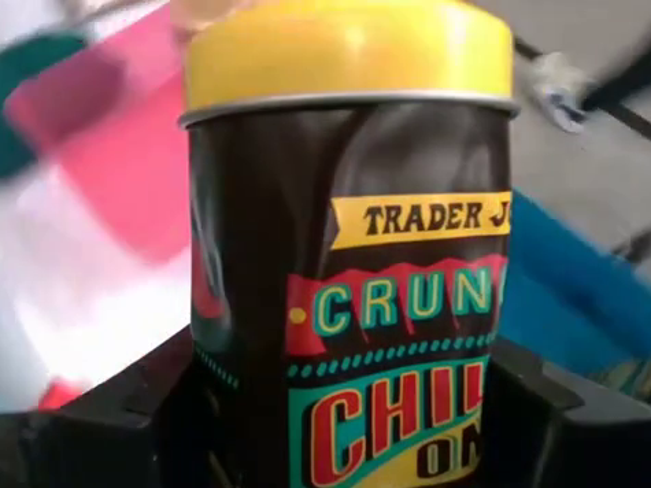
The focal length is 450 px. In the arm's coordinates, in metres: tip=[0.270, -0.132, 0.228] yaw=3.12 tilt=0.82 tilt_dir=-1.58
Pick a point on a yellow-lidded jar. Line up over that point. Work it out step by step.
Yellow-lidded jar: at (351, 247)
Going straight down, the gripper lands at: (333, 323)
Error right in the picture ≈ -0.002 m
Error up in the picture ≈ -0.006 m (as if seen from straight overhead; perspective puts the point's pixel above the landing spot)
Picture right, in the arm's axes = (cos(yaw), sin(yaw)) = (cos(3.12), sin(3.12)) = (-1.000, 0.022)
Picture up, in the arm's axes = (-sin(yaw), cos(yaw)) = (-0.022, -1.000)
Move = error right × picture right + error up × picture up = -0.002 × (-1.000, 0.022) + (-0.006) × (-0.022, -1.000) = (0.002, 0.006) m
New position = tip + move = (0.270, -0.132) + (0.002, 0.006) = (0.272, -0.126) m
Length of the move = √(0.002² + 0.006²) = 0.006 m
Lined up before moving (within 0.02 m)? 0.006 < 0.02, so yes
